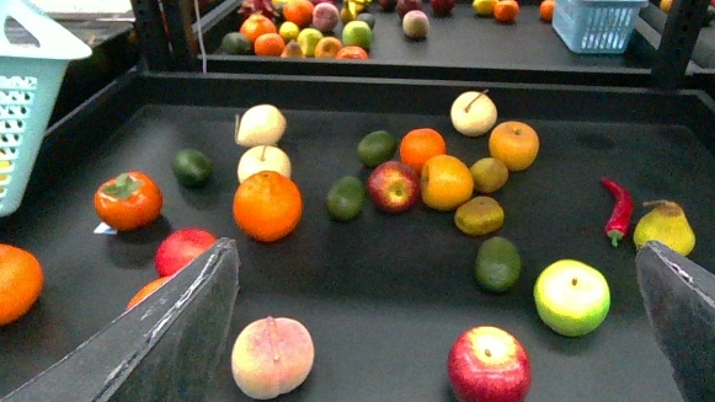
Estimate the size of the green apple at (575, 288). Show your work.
Actual size ≈ 8.6 cm
Endpoints: (555, 330), (588, 264)
Size in pixels = √((588 - 555)² + (330 - 264)²) = 74 px
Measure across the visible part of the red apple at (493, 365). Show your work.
Actual size ≈ 8.2 cm
Endpoints: (458, 401), (518, 341)
Size in pixels = √((518 - 458)² + (401 - 341)²) = 85 px
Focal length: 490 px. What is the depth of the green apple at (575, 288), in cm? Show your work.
Depth = focal length × actual size / size in pixels = 490 × 8.6 / 74 = 56.9 cm
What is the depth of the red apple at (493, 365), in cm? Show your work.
Depth = focal length × actual size / size in pixels = 490 × 8.2 / 85 = 47.3 cm
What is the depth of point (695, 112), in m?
0.994
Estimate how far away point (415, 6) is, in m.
1.846
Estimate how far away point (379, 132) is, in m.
0.885
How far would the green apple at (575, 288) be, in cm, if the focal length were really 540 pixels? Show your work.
Depth = focal length × actual size / size in pixels = 540 × 8.6 / 74 = 62.8 cm
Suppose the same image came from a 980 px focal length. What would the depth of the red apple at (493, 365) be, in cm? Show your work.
Depth = focal length × actual size / size in pixels = 980 × 8.2 / 85 = 94.5 cm
